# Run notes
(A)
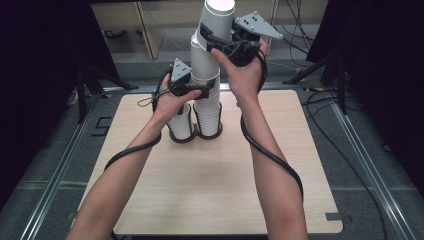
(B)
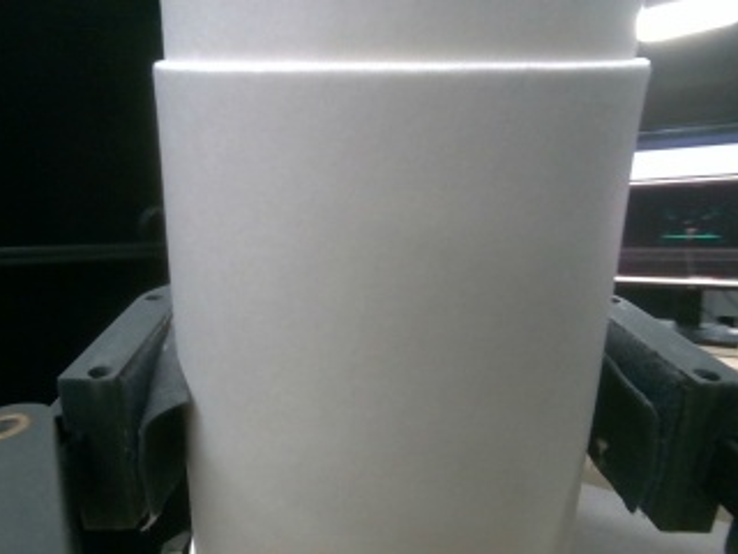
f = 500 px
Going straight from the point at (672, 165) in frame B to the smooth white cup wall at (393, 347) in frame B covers 4733 millimetres.
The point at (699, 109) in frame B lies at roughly 4112 millimetres from the camera.
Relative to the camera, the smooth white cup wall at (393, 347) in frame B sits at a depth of 55 millimetres.
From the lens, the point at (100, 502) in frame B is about 66 millimetres away.
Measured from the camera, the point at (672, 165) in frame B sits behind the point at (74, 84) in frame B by 3022 millimetres.
